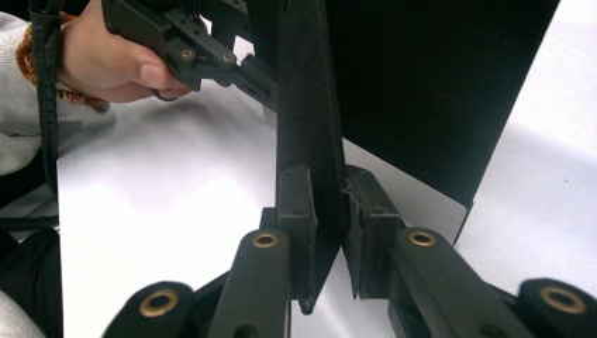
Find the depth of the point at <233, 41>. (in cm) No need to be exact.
The camera is separated from the point at <233, 41> by 22 centimeters.
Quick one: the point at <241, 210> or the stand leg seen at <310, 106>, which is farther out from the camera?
In this photo, of the stand leg seen at <310, 106> and the point at <241, 210>, the more distant one is the point at <241, 210>.
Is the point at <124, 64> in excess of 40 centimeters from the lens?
No.
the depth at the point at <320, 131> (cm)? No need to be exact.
In this image, the depth of the point at <320, 131> is roughly 10 centimeters.
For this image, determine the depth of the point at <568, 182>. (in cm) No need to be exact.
From the lens, the point at <568, 182> is about 15 centimeters away.
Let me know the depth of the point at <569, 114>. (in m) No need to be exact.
The estimated depth of the point at <569, 114> from the camera is 0.18 meters.
